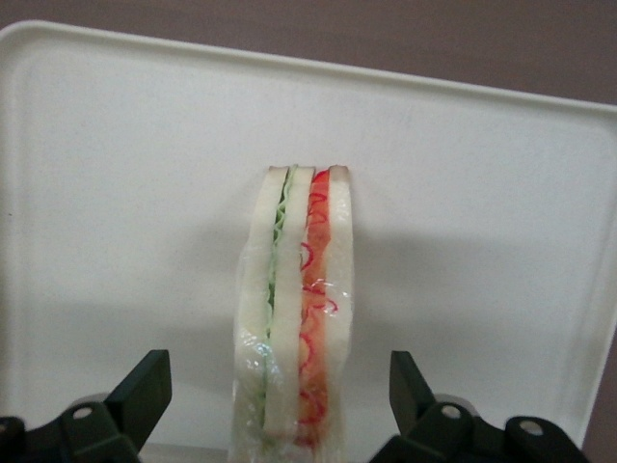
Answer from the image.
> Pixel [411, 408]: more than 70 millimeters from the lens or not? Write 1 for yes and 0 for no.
1
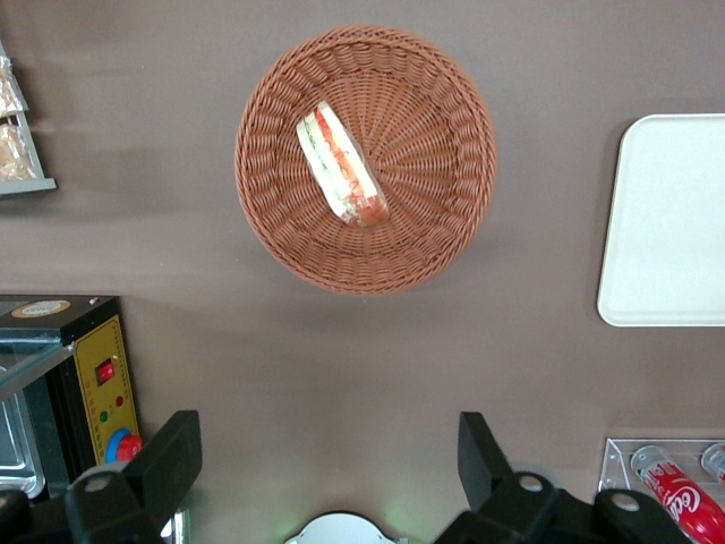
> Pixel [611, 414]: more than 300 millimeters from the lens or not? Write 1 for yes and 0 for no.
1
